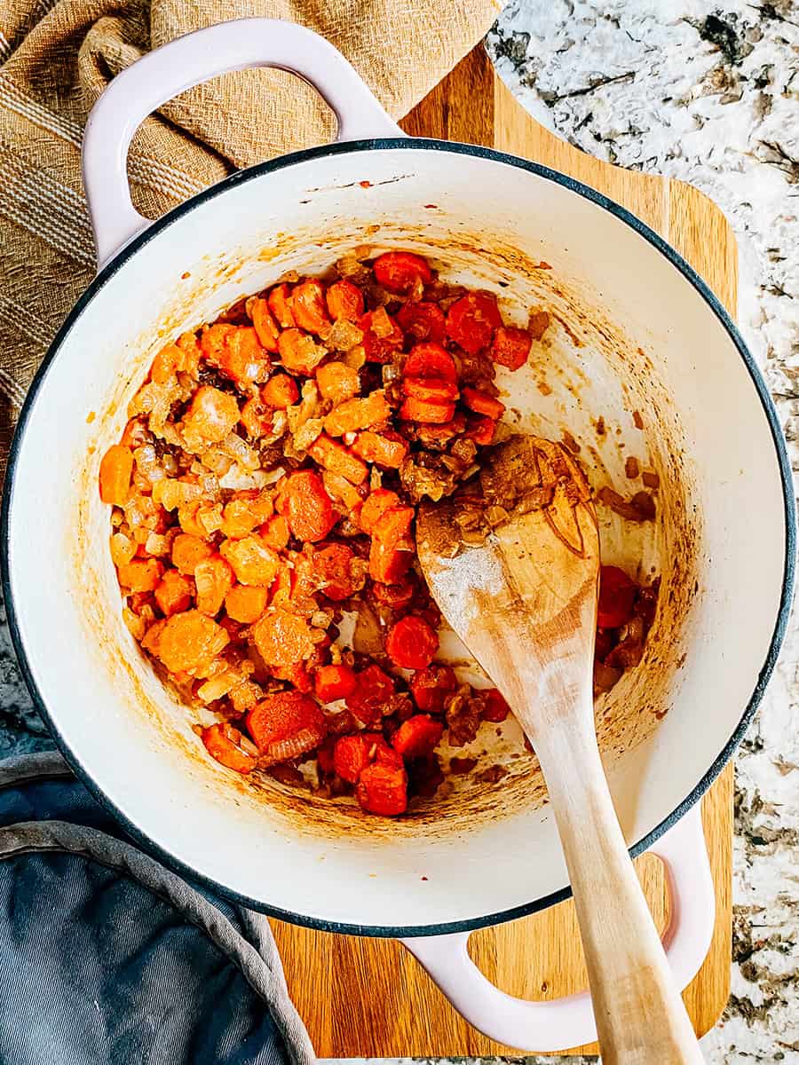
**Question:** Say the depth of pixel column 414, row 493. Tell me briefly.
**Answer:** Roughly 52.5 cm from the viewpoint.

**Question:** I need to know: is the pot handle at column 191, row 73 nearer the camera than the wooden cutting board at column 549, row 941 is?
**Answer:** yes

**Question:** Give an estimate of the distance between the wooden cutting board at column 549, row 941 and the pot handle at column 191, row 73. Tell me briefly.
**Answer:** About 31.1 cm.

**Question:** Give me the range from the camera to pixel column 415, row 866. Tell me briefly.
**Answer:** About 47.9 cm.

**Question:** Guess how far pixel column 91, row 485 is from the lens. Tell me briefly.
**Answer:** It's about 49.9 cm away.

